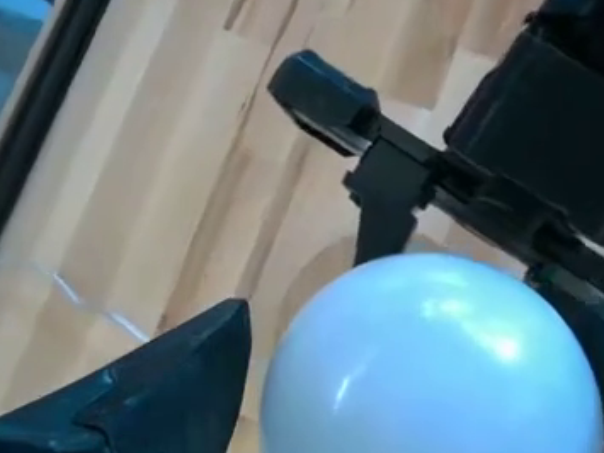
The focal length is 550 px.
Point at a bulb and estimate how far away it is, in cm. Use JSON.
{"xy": [433, 431], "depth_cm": 8.1}
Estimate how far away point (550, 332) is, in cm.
9.1
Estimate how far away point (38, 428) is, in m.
0.06
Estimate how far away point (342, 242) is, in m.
0.40
